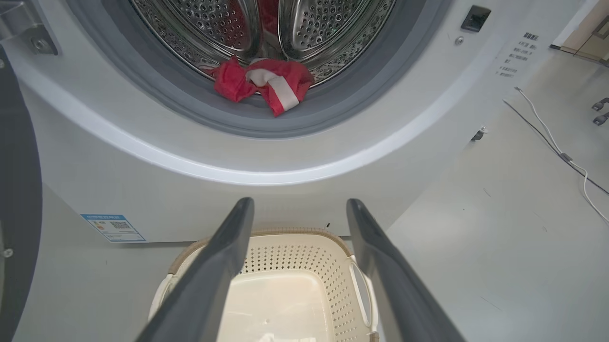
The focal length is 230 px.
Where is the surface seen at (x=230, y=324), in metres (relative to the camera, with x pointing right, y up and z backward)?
(-0.120, -0.257, -0.371)

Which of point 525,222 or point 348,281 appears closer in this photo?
point 348,281

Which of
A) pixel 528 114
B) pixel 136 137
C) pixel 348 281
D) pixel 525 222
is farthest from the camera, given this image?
pixel 528 114

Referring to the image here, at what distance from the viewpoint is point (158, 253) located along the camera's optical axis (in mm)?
428

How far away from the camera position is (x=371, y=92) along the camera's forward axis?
0.25m

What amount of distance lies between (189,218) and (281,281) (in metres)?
0.20

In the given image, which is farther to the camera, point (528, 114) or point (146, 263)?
point (528, 114)

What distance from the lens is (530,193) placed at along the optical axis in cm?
74.3

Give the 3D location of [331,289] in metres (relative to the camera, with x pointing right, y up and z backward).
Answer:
(0.045, -0.212, -0.398)

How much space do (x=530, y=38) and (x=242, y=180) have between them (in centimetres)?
34.1

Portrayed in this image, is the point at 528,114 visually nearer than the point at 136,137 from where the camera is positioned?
No

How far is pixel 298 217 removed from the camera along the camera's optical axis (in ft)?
1.32

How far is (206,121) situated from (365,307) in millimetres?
305

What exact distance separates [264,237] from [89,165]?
9.38 inches

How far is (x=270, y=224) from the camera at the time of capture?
413 millimetres

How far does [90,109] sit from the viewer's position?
0.22 meters

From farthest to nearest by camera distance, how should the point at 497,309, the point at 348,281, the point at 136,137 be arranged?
the point at 497,309 → the point at 348,281 → the point at 136,137

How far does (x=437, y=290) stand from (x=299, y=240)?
1.091 ft

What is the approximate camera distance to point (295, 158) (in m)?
0.31

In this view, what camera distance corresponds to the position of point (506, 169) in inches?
31.76

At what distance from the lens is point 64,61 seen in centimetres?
18.6

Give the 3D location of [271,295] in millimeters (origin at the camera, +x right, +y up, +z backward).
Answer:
(-59, -229, -408)

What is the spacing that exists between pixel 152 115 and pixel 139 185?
108 mm
